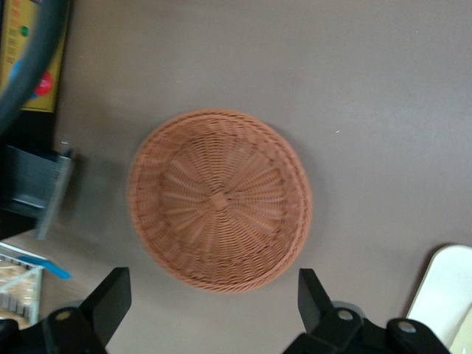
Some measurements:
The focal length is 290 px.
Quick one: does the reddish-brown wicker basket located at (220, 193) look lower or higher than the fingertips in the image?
higher
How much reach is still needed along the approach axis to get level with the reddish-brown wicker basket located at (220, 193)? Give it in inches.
12.3
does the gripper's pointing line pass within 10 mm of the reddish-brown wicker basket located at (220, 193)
no
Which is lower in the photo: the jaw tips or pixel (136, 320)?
pixel (136, 320)
